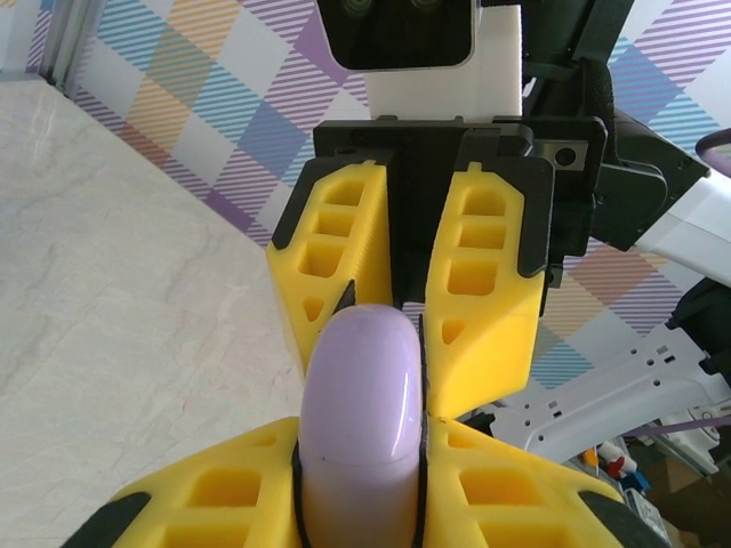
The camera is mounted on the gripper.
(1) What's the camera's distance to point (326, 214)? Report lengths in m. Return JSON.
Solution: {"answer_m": 0.121}
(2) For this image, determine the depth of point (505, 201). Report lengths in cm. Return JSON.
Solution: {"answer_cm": 11.2}
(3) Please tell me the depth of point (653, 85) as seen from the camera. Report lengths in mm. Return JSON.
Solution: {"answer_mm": 561}
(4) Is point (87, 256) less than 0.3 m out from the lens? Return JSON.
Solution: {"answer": false}
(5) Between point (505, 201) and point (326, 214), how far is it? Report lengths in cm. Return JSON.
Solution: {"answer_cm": 4.6}
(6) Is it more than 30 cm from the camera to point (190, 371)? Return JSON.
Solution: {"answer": true}
